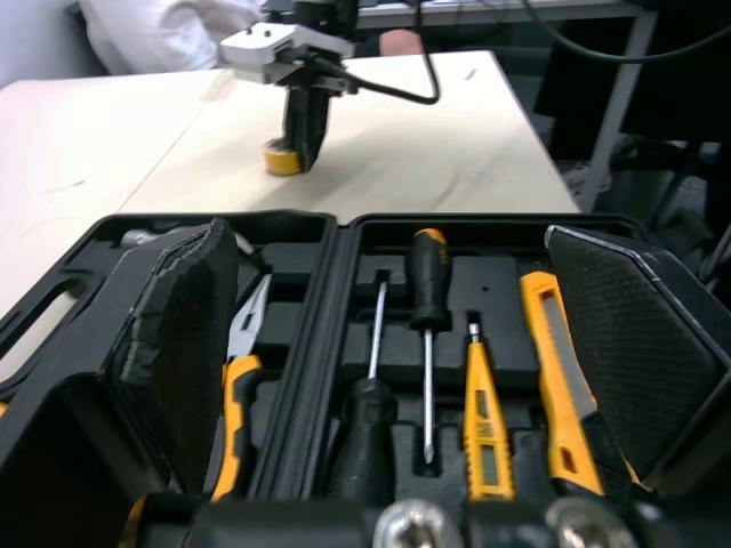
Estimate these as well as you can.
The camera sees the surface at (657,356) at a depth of 6 cm.
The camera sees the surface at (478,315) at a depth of 24 cm.
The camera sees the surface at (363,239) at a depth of 30 cm.
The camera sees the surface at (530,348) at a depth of 22 cm.
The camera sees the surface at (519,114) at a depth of 49 cm.
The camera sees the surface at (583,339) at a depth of 9 cm.
